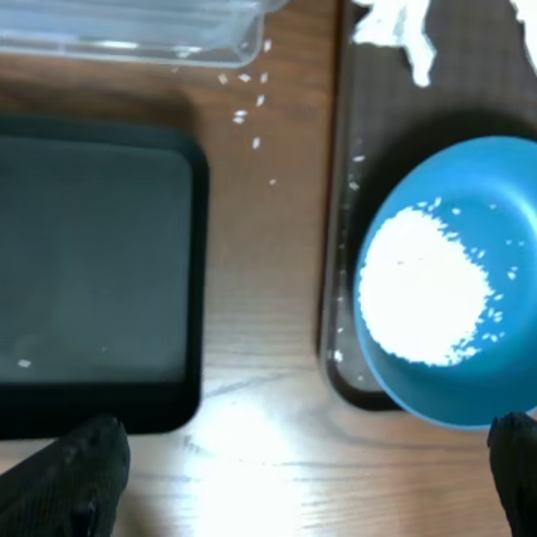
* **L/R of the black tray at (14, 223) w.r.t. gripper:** left
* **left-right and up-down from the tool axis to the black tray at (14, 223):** 17.7 centimeters left and 3.1 centimeters down
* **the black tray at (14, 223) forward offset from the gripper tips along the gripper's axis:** 20.3 centimeters
